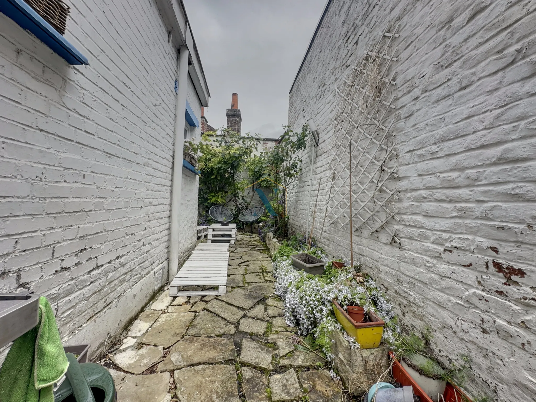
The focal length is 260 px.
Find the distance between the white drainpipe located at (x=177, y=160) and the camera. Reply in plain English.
The z-distance from the camera to the white drainpipe located at (x=177, y=160) is 3.43 m.

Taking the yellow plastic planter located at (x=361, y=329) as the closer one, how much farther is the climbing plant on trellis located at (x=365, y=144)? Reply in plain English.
The depth gap between the yellow plastic planter located at (x=361, y=329) and the farther climbing plant on trellis located at (x=365, y=144) is 0.83 m.

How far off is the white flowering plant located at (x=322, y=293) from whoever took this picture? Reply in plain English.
The camera depth at the white flowering plant located at (x=322, y=293) is 2.34 m.

